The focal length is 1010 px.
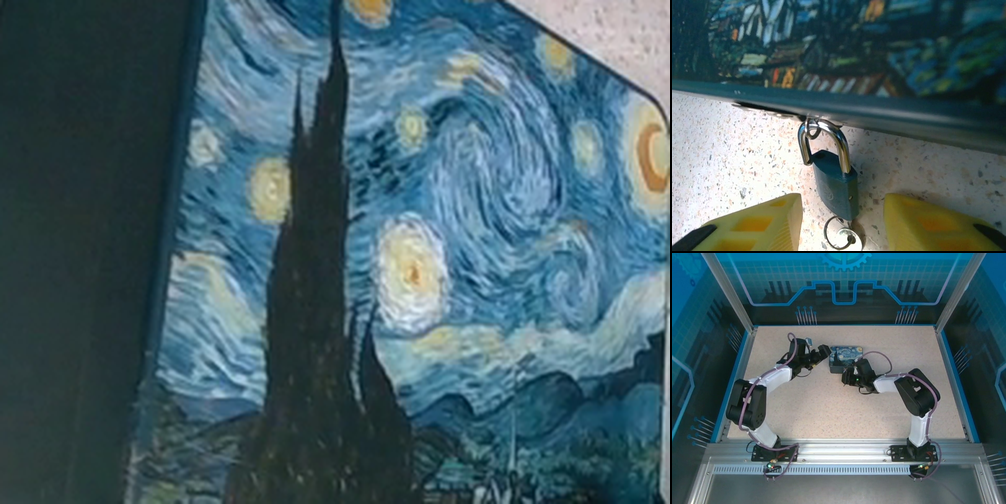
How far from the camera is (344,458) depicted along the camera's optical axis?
184 mm

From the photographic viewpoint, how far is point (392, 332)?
0.194 meters

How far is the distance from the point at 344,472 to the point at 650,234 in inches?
5.19

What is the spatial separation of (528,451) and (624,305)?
57 mm

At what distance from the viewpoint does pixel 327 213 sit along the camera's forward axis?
0.600 feet

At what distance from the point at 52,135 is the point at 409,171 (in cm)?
6.9

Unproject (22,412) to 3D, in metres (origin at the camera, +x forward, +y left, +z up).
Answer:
(0.176, 0.054, -0.028)

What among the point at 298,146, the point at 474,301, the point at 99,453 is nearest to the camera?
the point at 99,453

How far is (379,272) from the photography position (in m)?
0.192

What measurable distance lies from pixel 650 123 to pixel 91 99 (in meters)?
0.164

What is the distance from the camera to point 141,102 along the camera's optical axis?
0.550 feet

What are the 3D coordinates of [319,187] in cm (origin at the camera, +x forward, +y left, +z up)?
(18.1, 0.3, 1.2)

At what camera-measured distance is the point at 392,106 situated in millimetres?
197

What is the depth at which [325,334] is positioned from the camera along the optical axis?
18.1 cm

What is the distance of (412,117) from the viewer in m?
0.201

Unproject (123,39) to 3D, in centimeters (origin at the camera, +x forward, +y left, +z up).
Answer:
(17.6, 3.7, 3.7)

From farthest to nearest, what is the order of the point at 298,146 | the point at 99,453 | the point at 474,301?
the point at 474,301 → the point at 298,146 → the point at 99,453

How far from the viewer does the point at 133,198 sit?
163mm

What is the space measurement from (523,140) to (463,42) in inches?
1.15

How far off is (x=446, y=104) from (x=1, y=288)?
96 millimetres

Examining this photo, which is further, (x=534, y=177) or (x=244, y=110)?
(x=534, y=177)

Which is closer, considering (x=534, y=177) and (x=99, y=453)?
(x=99, y=453)

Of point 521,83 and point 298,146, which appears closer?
point 298,146
